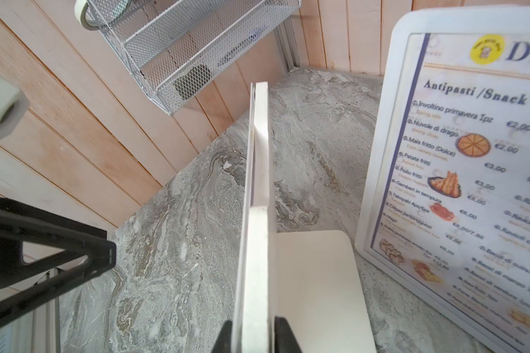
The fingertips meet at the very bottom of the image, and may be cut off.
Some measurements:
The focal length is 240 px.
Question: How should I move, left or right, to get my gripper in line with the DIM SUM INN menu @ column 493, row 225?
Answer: Looks like right.

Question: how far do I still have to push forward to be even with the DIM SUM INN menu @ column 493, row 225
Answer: The DIM SUM INN menu @ column 493, row 225 is 7.1 cm ahead.

